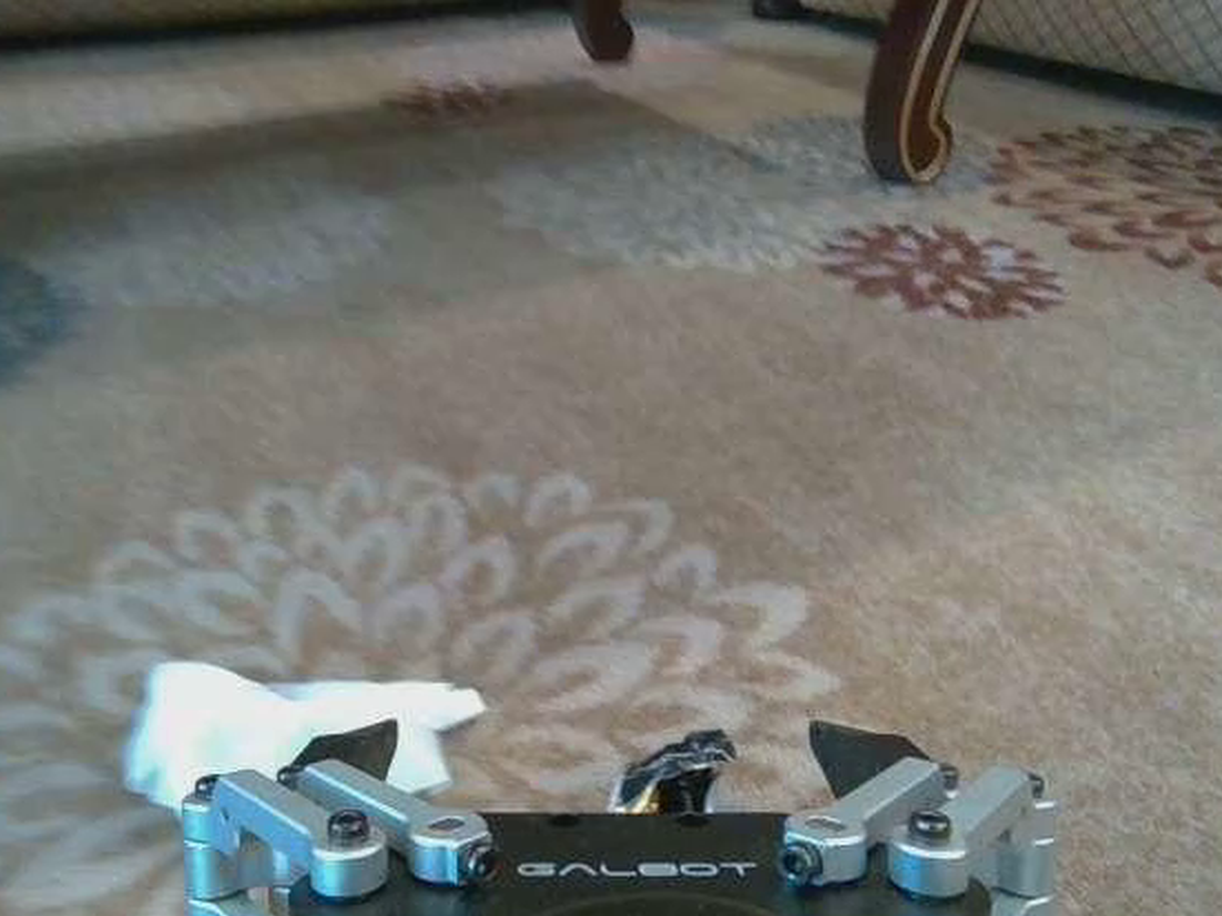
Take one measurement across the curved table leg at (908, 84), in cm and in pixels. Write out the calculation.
Actual size ≈ 7.7 cm
Opposite edges: (873, 78), (945, 92)
Size in pixels = √((945 - 873)² + (92 - 78)²) = 73 px
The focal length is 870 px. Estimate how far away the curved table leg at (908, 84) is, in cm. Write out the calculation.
Depth = focal length · actual size / size in pixels = 870 · 7.7 / 73 = 91.8 cm
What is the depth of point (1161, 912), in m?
0.322
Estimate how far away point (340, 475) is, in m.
0.541
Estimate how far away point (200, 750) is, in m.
0.335
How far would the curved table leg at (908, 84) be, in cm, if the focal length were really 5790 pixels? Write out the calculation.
Depth = focal length · actual size / size in pixels = 5790 · 7.7 / 73 = 610.7 cm
